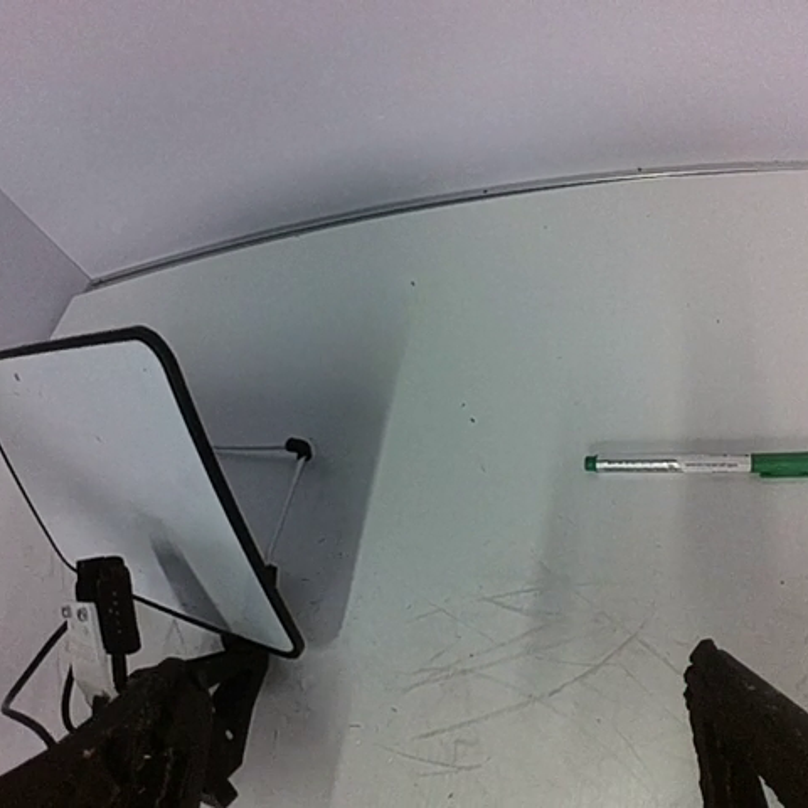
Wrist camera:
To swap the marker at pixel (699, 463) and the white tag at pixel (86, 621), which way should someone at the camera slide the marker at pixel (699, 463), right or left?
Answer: Left.
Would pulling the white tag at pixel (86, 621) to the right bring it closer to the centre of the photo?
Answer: Yes.
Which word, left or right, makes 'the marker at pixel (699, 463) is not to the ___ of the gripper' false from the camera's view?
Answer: Right.
